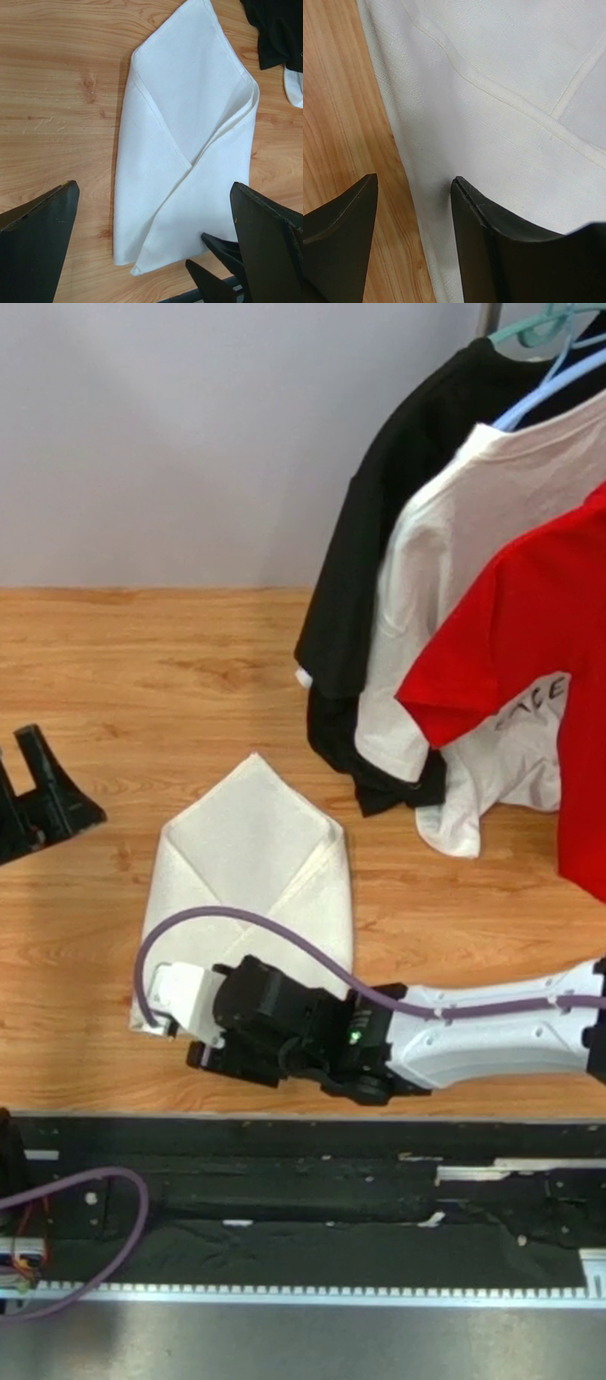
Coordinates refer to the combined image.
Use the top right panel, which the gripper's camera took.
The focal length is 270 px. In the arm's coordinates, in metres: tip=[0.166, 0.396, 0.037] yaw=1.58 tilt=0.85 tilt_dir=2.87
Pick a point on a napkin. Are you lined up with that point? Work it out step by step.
Napkin: at (540, 95)
Going straight down, the gripper lands at: (403, 175)
Error right in the image ≈ 0.099 m
Error up in the image ≈ 0.052 m
Image right, in the arm's axes = (cos(yaw), sin(yaw)) = (cos(1.58), sin(1.58)) = (-0.009, 1.000)
Image up, in the arm's axes = (-sin(yaw), cos(yaw)) = (-1.000, -0.009)
Move = error right × image right + error up × image up = 0.099 × (-0.009, 1.000) + 0.052 × (-1.000, -0.009) = (-0.053, 0.099) m
Goal = tip + move = (0.166, 0.396) + (-0.053, 0.099) = (0.113, 0.495) m
Length of the move = √((-0.053)² + 0.099²) = 0.112 m
Lined up (within 0.02 m)? 0.112 ≥ 0.02, so no
